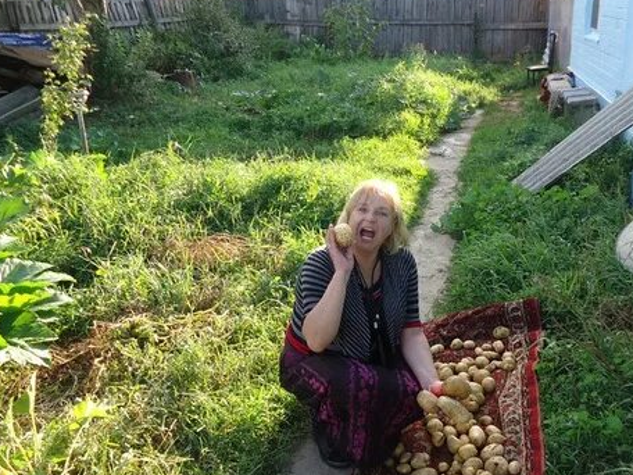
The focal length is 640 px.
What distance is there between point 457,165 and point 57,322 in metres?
4.97

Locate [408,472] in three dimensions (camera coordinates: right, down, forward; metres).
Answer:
(0.39, 1.00, 2.71)

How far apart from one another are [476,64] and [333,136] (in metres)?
8.61

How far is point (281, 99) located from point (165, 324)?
6.76 metres

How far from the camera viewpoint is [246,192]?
561cm

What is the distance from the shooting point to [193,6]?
14.8 metres

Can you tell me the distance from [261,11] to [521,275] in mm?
15229

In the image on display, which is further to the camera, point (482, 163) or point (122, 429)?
point (482, 163)

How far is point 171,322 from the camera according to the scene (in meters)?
3.87

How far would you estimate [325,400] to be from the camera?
2.75 m

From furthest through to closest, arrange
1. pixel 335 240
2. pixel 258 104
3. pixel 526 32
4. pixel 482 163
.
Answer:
1. pixel 526 32
2. pixel 258 104
3. pixel 482 163
4. pixel 335 240

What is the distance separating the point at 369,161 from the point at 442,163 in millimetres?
1167

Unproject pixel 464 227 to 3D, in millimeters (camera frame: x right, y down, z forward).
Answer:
(1218, -86, 5199)

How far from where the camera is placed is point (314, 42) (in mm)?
16458

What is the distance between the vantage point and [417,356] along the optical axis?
295 cm

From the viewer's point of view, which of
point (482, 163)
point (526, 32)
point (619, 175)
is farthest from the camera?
point (526, 32)

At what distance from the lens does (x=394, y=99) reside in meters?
9.27

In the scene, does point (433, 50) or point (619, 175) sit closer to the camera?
point (619, 175)

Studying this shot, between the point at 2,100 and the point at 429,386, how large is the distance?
770cm

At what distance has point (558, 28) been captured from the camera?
13.9 metres

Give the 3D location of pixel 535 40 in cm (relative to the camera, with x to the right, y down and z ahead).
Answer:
(575, -518, 1640)

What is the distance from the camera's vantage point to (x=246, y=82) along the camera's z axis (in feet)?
41.2

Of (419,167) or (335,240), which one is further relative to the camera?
(419,167)
